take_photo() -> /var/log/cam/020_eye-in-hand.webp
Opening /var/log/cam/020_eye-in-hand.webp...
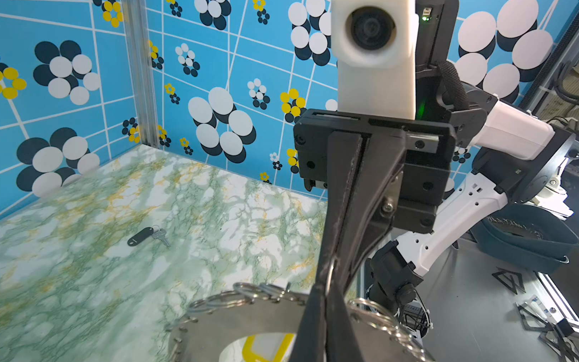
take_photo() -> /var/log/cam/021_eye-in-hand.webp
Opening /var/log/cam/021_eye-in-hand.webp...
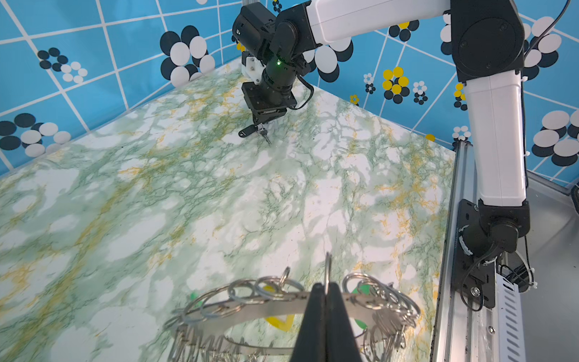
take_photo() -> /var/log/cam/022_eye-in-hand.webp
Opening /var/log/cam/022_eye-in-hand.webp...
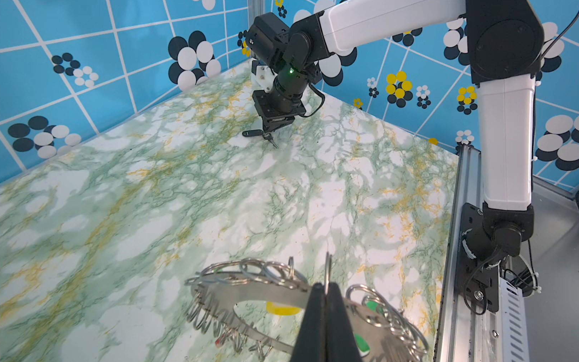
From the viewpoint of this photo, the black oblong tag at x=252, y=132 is fifty-seven centimetres away.
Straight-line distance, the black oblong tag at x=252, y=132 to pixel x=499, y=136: forty-six centimetres.
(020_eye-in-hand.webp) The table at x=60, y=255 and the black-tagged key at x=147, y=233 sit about thirteen centimetres from each other.
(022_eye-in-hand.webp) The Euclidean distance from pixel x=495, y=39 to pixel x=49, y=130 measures seventy-one centimetres.
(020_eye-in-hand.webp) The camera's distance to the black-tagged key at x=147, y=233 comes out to fifty-seven centimetres.
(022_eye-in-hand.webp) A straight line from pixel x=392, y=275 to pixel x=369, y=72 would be fifty-two centimetres long.
